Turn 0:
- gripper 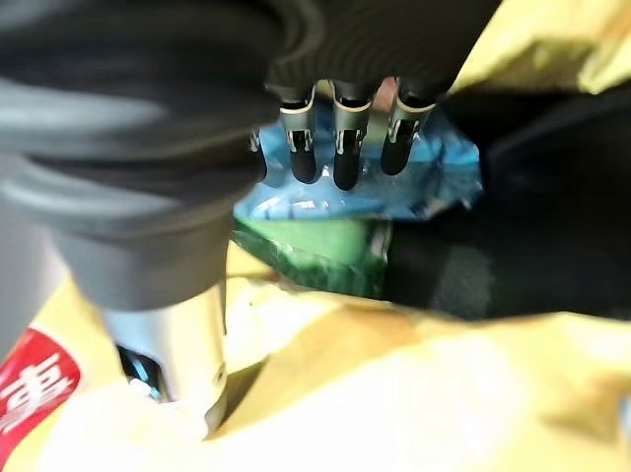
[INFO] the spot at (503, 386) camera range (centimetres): 10
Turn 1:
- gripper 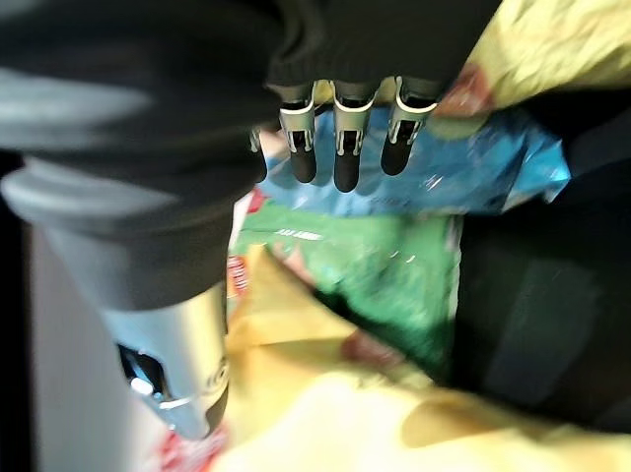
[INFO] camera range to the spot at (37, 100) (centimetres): 4
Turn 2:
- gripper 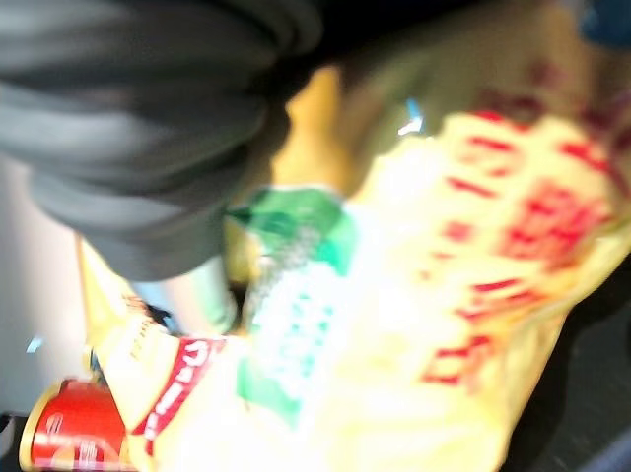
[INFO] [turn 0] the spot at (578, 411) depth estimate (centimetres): 10
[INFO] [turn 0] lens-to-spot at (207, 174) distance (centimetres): 5
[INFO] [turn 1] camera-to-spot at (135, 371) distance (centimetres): 7
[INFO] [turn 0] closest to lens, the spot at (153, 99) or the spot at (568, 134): spot at (153, 99)
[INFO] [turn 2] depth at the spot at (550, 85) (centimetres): 6
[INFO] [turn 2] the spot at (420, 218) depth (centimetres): 7
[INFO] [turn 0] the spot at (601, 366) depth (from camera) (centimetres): 11
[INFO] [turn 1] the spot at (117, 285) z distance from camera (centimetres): 5
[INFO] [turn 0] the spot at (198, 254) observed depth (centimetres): 6
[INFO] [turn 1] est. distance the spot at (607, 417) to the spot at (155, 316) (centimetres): 18
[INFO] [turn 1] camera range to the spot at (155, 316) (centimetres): 6
